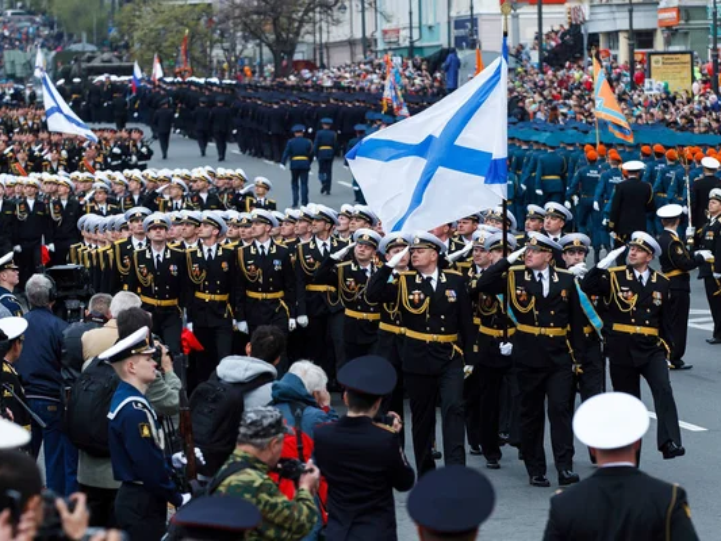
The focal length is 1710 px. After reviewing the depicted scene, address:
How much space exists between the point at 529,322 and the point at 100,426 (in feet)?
13.9

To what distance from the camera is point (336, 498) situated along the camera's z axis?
7.87 metres

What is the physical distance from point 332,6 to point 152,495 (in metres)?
60.7

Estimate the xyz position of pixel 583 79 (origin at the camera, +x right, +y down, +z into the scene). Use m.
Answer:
(6.25, -5.36, 48.00)

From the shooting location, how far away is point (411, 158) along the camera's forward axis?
1256 centimetres

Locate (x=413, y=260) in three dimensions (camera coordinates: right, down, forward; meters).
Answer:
(0.38, -0.07, 12.31)

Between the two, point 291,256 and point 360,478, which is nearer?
point 360,478

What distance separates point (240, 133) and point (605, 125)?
60.6 ft

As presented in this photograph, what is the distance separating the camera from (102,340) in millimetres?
10407

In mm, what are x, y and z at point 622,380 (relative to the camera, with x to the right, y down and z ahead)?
(1973, 829, 12895)

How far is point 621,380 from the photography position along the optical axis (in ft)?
42.3

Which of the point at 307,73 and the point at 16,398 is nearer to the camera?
the point at 16,398

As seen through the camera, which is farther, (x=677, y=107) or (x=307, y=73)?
(x=307, y=73)

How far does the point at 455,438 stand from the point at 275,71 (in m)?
62.1

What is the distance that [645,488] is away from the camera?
6.28m

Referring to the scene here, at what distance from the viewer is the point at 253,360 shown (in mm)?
8847

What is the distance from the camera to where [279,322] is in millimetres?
16040

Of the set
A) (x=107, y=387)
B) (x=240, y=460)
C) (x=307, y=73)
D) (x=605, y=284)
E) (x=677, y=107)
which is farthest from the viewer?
(x=307, y=73)

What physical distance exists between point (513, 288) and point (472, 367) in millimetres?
867

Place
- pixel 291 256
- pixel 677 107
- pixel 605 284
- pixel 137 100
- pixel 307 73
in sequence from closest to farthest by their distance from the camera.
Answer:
pixel 605 284 → pixel 291 256 → pixel 677 107 → pixel 137 100 → pixel 307 73

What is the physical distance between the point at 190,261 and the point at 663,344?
5.15 metres

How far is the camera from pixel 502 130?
12323mm

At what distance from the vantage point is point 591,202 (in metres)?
25.8
